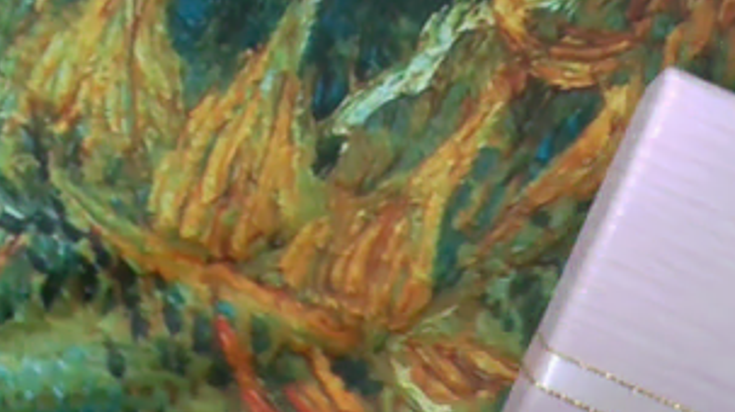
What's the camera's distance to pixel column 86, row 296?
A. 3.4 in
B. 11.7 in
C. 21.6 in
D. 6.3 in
B
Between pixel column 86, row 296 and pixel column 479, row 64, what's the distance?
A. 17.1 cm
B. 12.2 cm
B
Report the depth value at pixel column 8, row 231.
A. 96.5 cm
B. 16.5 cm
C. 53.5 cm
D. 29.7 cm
D
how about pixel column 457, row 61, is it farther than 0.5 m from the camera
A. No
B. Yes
A
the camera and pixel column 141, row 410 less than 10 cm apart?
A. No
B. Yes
A
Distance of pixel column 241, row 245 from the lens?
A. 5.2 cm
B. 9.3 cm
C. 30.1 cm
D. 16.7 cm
C
